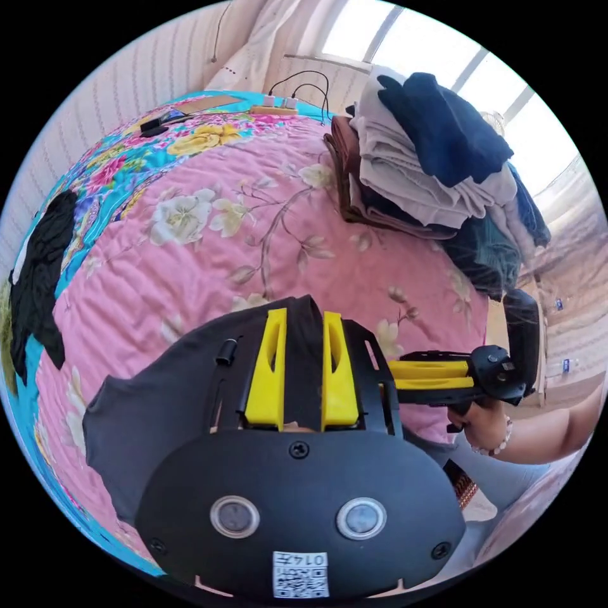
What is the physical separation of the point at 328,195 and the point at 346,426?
36.2cm

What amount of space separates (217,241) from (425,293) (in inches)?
14.29

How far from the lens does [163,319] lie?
0.184 m

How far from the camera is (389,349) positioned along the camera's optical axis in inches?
9.41

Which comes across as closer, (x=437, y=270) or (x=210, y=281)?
(x=210, y=281)

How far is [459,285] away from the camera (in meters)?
0.332

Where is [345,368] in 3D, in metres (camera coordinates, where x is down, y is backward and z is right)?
(0.028, -0.080, 0.018)

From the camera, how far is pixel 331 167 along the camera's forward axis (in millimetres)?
331

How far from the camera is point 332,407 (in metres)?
0.064

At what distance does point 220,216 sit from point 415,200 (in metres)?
0.314

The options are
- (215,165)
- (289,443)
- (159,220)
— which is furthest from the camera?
(215,165)

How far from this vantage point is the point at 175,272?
0.650ft

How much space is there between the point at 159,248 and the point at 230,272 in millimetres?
121

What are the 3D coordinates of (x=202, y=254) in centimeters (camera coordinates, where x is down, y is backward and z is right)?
(-7.6, -21.5, -14.4)

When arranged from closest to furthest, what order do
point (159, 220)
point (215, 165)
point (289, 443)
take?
point (289, 443) → point (159, 220) → point (215, 165)

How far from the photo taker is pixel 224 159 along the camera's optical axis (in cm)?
28.4

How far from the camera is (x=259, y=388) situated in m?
0.070

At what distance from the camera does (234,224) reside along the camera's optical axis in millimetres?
235

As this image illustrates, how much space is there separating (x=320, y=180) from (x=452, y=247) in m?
0.345

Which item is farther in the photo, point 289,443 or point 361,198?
point 361,198

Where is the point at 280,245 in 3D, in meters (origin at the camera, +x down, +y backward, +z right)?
(-0.093, -0.248, -0.038)

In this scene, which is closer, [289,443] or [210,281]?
[289,443]

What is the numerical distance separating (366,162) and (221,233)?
246 millimetres
